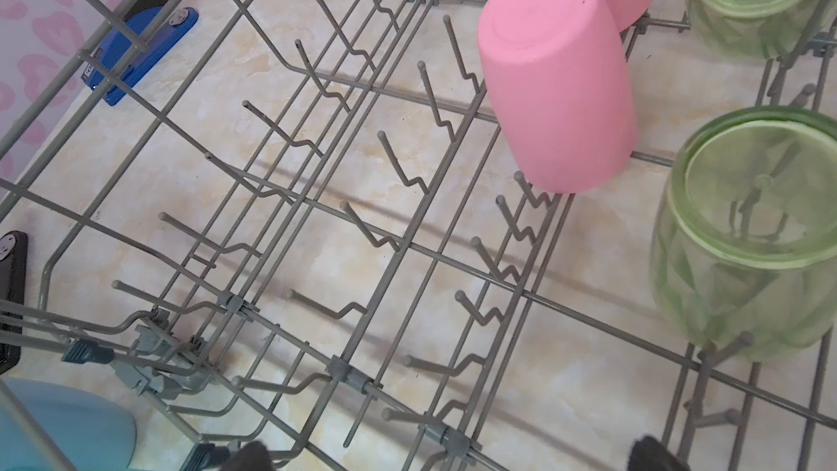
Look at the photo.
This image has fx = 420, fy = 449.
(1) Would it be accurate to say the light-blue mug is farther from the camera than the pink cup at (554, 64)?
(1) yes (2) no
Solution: 1
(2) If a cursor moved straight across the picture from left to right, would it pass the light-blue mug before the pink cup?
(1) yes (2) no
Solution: 1
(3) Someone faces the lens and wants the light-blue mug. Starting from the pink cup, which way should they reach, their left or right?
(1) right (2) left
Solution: 1
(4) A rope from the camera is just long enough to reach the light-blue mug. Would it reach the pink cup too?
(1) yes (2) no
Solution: 1
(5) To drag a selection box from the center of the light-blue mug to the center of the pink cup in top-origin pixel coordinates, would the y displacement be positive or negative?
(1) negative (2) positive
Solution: 1
